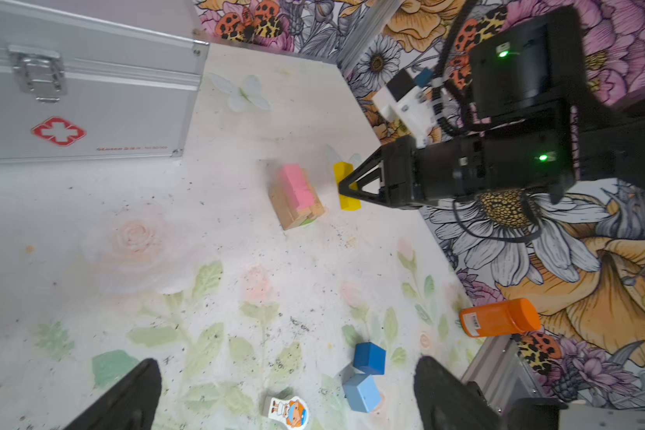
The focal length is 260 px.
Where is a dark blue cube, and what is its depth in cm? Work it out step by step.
Position in the image: (370, 355)
Opposite edges: (354, 357), (384, 359)
Size in the image = sqrt((384 - 354)^2 + (359 - 357)^2) = 30 px
True size: about 4.0 cm
Depth = focal length * true size / size in the image = 260 * 4.0 / 30 = 34.7 cm
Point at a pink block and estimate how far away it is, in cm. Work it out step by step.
Position in the image: (300, 197)
Opposite edges: (286, 165), (304, 208)
Size in the image = sqrt((304 - 286)^2 + (208 - 165)^2) = 47 px
True size: about 6.3 cm
Depth = focal length * true size / size in the image = 260 * 6.3 / 47 = 34.9 cm
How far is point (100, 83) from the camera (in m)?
0.231
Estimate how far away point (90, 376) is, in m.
0.233
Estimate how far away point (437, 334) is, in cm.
47.4
